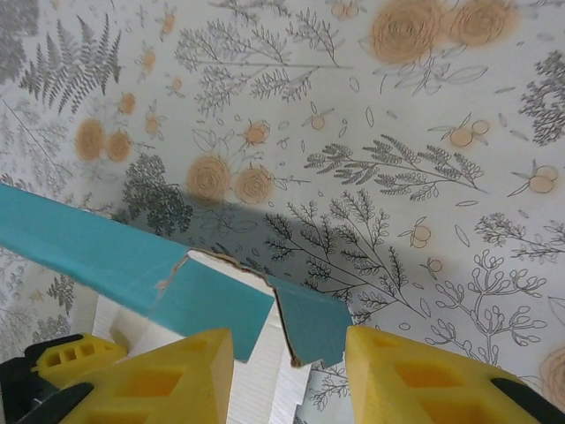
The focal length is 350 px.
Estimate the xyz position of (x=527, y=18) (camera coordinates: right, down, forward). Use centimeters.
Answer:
(13.4, -10.7, 18.8)

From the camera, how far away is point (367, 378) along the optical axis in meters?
0.072

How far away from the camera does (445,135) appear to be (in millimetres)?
203

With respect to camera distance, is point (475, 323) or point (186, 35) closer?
point (475, 323)

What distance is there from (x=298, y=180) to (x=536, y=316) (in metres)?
0.158

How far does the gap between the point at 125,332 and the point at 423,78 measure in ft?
1.009

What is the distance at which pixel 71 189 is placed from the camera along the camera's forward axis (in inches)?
13.31

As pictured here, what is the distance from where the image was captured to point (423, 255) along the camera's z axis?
8.11 inches

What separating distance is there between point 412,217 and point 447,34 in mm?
111

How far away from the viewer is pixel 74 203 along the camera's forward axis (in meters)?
0.336

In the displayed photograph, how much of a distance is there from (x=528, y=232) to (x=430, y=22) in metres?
0.136

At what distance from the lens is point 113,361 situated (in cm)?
29.1

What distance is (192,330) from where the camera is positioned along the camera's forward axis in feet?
0.408

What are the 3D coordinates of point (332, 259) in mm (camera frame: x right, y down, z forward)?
(31, 31, 229)

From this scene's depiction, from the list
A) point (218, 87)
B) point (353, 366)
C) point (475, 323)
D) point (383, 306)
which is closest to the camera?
point (353, 366)

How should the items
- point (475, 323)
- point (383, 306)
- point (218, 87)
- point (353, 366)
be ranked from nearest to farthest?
point (353, 366), point (475, 323), point (383, 306), point (218, 87)

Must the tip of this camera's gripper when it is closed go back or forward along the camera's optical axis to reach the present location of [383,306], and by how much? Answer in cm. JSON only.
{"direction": "forward", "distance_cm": 12.1}

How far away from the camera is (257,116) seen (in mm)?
255

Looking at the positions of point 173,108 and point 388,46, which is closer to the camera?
point 388,46

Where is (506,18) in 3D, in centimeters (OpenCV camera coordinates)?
(12.5, -10.9, 19.2)

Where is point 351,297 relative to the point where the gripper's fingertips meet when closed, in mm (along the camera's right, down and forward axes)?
(42, 20, 129)

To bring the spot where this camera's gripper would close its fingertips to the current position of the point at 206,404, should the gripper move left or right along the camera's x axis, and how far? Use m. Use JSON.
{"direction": "left", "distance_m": 0.016}

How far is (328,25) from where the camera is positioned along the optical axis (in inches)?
9.23

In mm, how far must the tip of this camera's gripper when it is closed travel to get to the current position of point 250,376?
180

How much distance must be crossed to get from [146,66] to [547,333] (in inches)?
13.66

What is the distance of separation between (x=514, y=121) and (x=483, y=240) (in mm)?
68

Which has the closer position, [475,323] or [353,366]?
[353,366]
